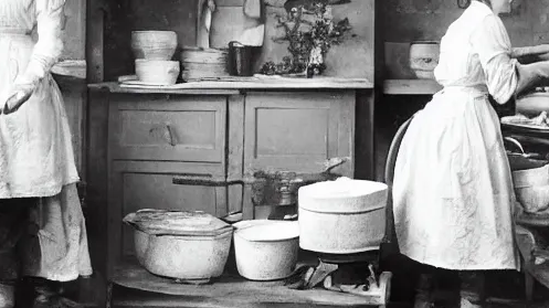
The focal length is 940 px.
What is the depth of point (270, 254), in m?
4.461
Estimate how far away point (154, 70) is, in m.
5.512
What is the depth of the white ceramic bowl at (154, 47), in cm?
559.0
